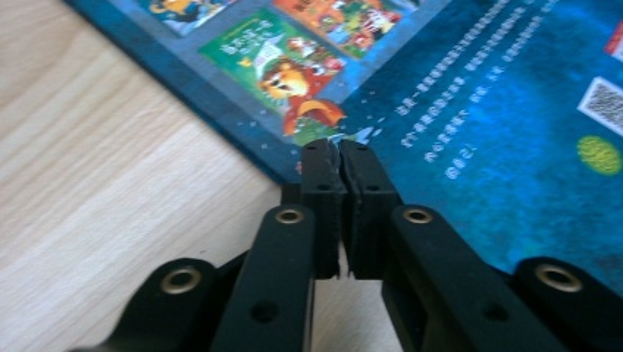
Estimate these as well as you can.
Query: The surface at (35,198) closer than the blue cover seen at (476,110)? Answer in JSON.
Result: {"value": true}
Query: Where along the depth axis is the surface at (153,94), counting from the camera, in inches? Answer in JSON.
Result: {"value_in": 5.2}
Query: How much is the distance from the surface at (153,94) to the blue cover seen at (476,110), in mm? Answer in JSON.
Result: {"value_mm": 136}
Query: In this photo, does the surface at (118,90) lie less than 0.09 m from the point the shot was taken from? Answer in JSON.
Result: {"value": false}
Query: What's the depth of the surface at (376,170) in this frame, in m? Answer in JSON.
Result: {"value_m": 0.089}
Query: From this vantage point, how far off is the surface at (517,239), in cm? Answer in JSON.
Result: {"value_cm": 11.2}
